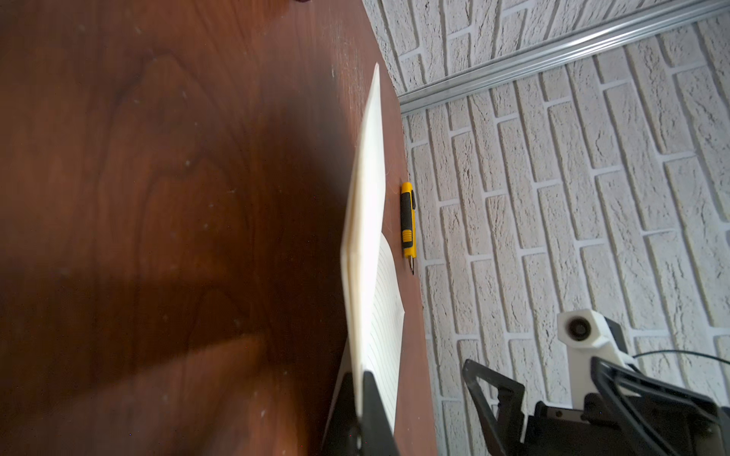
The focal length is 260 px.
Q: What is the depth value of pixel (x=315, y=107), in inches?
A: 7.1 inches
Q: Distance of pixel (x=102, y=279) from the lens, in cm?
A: 6.3 centimeters
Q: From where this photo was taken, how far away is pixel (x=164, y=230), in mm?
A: 78 millimeters
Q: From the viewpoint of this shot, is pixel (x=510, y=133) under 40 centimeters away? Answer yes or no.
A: no
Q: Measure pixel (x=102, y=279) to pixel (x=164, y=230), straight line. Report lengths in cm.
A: 1.9 centimeters
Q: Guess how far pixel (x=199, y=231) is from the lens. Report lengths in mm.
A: 89 millimeters
